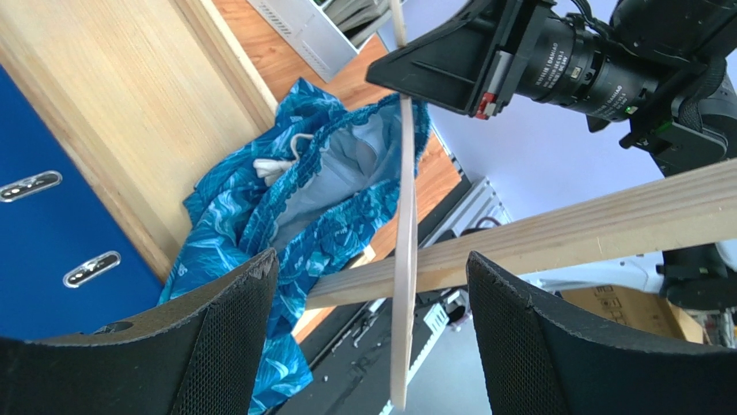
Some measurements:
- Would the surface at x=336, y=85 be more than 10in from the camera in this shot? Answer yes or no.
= Yes.
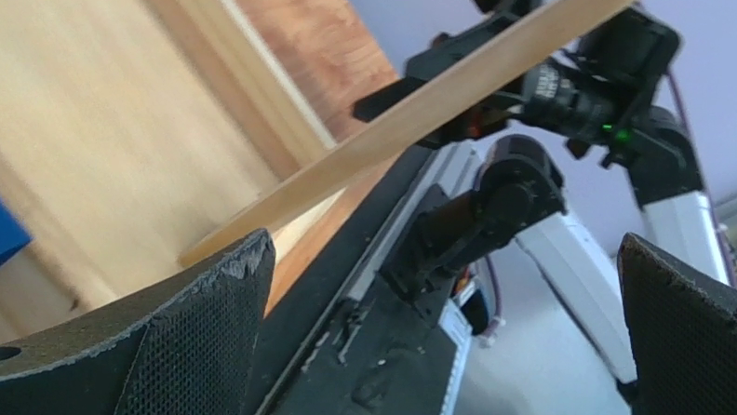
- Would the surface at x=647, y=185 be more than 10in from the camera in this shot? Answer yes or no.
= Yes.
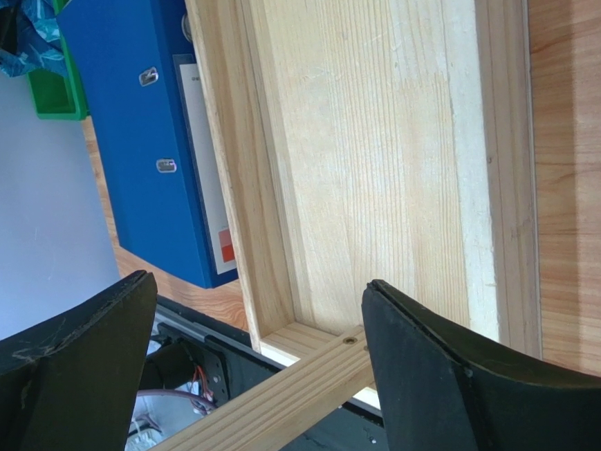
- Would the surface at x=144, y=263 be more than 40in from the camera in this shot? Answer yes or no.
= No.
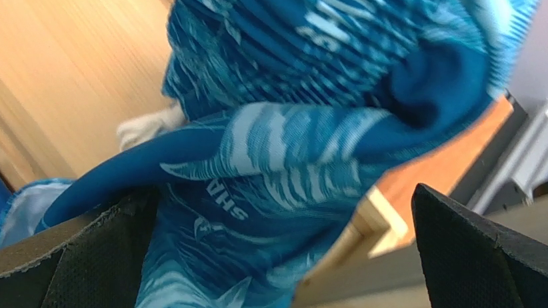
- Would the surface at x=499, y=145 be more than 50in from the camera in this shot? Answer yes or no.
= No.
